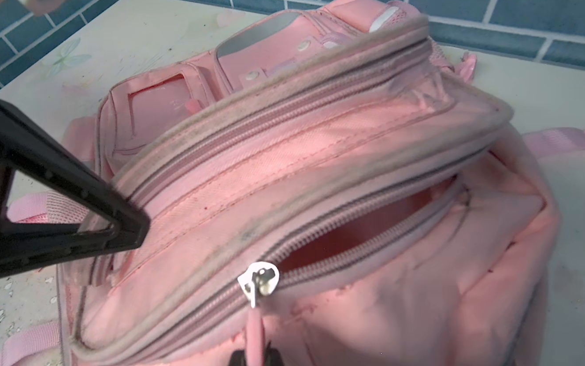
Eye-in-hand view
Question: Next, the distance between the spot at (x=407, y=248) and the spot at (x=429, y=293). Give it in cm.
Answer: 1.7 cm

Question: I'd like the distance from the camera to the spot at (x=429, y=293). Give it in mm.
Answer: 120 mm

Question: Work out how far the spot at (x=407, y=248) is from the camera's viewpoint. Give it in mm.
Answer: 122 mm

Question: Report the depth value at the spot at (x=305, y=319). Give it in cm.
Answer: 10.2 cm

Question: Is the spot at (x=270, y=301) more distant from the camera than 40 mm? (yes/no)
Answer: yes

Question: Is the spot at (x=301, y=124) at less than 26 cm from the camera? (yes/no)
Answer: yes

